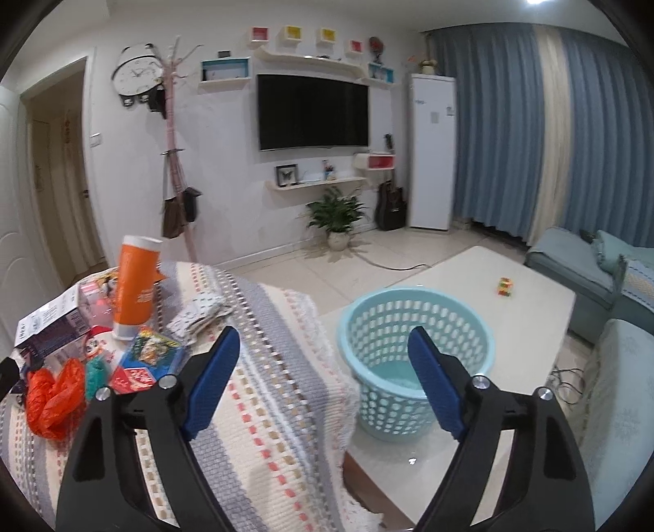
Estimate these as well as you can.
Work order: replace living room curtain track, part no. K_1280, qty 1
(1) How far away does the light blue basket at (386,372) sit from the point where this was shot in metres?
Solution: about 0.54 m
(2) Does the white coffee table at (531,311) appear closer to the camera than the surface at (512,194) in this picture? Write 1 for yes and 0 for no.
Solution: 1
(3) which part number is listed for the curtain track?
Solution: K_1280
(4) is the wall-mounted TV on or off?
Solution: Off
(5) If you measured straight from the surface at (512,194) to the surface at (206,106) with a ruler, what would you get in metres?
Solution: about 2.79 m
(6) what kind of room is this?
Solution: It's a living room with a wall-mounted TV and a sofa.
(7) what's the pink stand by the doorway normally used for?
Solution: hanging coats and bags
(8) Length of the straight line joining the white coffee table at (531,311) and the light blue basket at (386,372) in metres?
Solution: about 0.68 m
